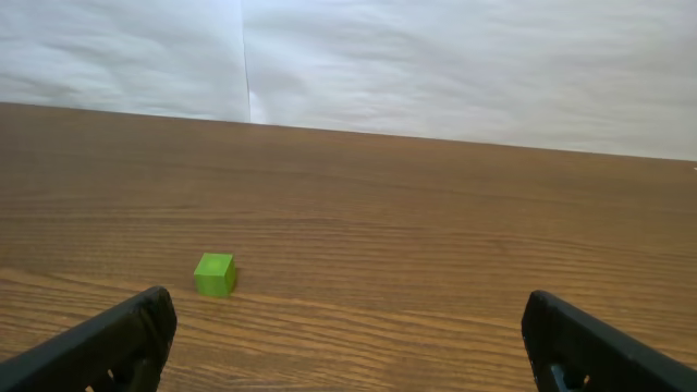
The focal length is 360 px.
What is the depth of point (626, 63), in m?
0.534
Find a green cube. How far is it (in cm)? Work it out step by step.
Position in the image: (214, 273)
Endpoints: (194, 273), (235, 276)
Span in pixels = sqrt((235 - 194)**2 + (276 - 273)**2) = 41 px
True span ~ 3.5 cm
Depth = focal length * true span / span in pixels = 360 * 3.5 / 41 = 30.7 cm
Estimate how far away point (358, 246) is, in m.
0.383
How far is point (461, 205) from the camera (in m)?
0.461
